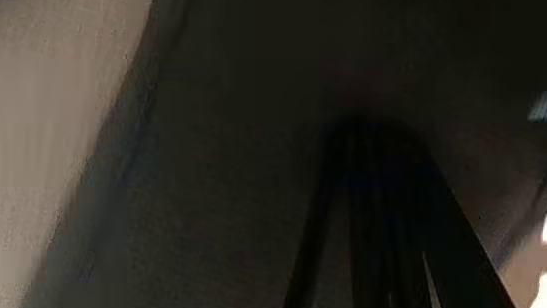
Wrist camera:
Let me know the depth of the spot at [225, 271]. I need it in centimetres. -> The depth is 15.6 cm.
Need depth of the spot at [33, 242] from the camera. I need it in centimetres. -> Depth: 15.9 cm.
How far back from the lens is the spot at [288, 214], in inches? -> Maybe 5.9 in.
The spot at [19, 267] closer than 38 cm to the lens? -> Yes.
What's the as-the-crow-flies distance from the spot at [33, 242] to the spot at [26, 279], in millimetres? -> Around 11 mm, point to point.
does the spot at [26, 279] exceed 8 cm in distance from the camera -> Yes.
